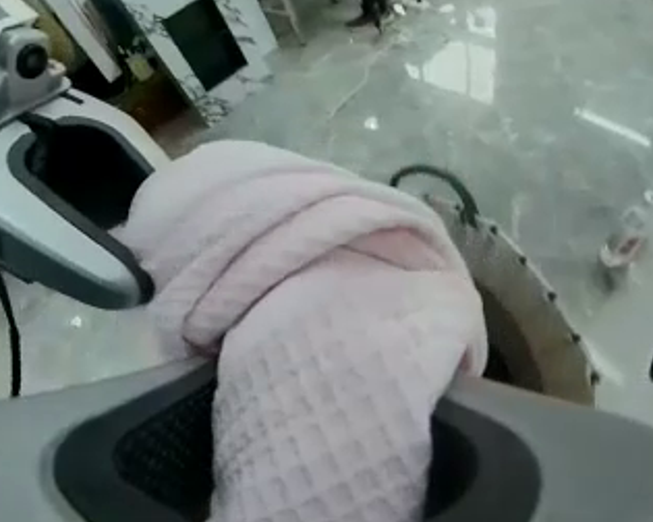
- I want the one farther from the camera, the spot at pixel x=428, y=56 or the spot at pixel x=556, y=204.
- The spot at pixel x=428, y=56.
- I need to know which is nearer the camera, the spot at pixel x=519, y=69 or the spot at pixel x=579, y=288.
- The spot at pixel x=579, y=288.
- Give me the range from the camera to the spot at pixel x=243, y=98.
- ~1486 mm.
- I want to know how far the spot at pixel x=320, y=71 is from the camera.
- ~1402 mm.
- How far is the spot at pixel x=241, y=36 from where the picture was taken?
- ~1261 mm.
